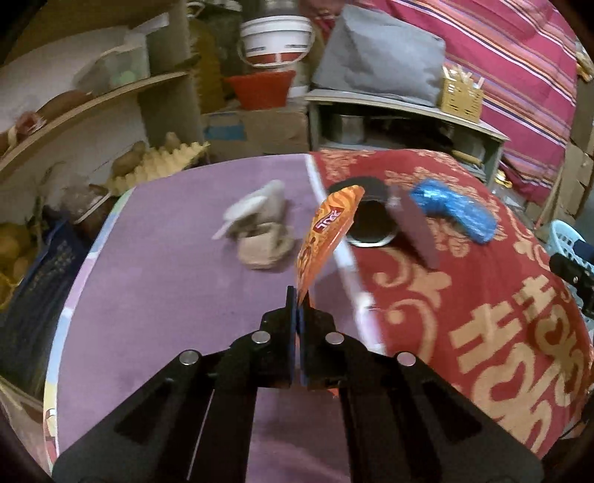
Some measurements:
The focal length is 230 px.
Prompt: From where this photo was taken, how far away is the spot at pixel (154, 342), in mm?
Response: 160 mm.

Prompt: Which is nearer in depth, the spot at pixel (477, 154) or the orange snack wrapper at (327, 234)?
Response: The orange snack wrapper at (327, 234).

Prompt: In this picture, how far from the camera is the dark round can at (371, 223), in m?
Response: 0.220 m.

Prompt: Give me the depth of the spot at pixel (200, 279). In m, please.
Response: 0.213 m.

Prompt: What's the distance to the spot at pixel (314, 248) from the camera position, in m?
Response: 0.114 m.

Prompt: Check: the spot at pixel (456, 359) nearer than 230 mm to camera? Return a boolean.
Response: True

